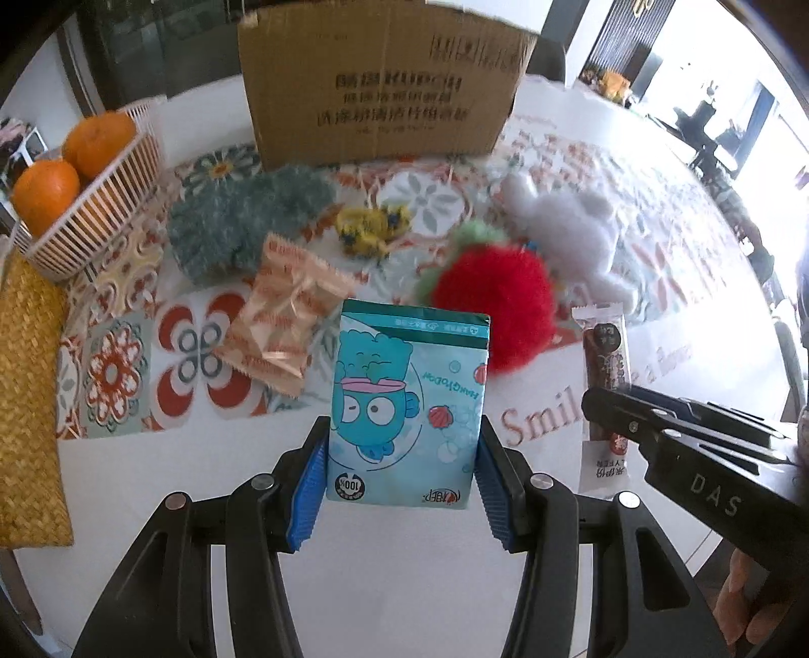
Would the gripper, opening to 10cm, be too small for the teal tissue pack? Answer yes or no.
=> No.
The teal tissue pack is the goal; which way does the orange biscuit wrapper move relative to the camera: farther or closer?
=> Closer.
To get the cardboard box @ [344, 81] over to the teal tissue pack, would it have to move closer to the camera or farther from the camera?
=> Closer.
Which way must the teal tissue pack move to reach the floral cloth @ [175, 396], left or right?
=> Left.
is the floral cloth @ [175, 396] farther from the camera than the teal tissue pack or closer? one word please
=> Farther.
When the floral cloth @ [175, 396] is moved to the cardboard box @ [344, 81], does it go right or left in the photo?
=> Right.
Vertically in the frame, which direction is the orange biscuit wrapper from the floral cloth @ [175, 396]: down or up?
=> Up.
